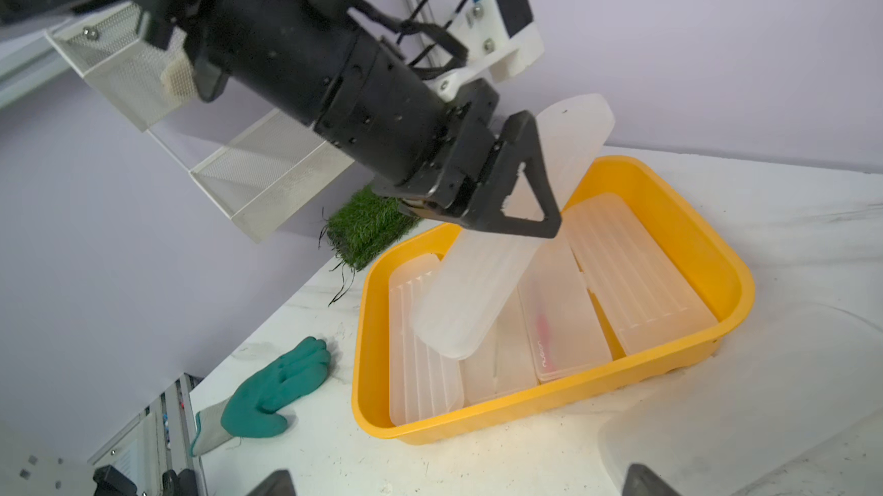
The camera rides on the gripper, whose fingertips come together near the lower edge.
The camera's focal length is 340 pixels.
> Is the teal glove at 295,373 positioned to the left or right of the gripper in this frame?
left
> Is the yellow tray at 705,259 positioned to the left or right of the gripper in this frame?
right
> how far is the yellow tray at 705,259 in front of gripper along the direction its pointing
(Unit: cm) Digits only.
21.9
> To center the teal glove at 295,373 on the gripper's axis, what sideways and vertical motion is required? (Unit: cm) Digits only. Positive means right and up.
(-22.1, -21.6)
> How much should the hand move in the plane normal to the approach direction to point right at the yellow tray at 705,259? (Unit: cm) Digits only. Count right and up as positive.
(21.8, -2.2)
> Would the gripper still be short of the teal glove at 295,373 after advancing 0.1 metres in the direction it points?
yes
